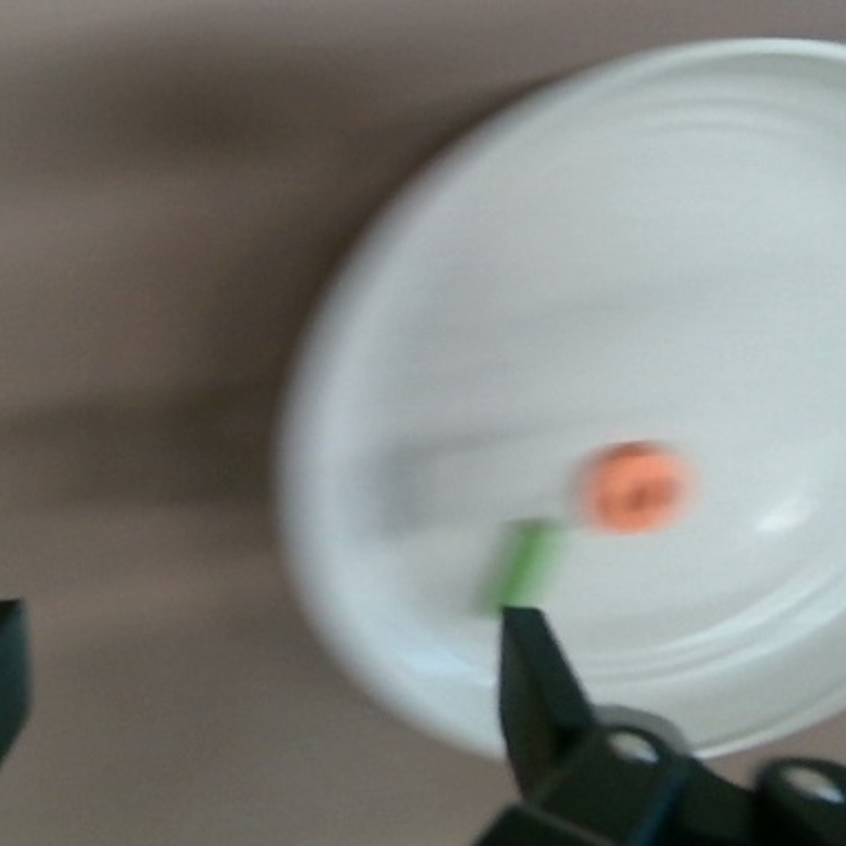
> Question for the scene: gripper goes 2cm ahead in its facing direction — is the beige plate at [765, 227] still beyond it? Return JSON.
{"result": true}
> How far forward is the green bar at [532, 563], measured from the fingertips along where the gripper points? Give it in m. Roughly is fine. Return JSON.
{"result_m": 0.07}
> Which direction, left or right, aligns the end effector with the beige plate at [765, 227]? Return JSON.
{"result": "right"}
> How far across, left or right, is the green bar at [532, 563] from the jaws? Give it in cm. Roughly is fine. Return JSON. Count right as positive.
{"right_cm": 7}
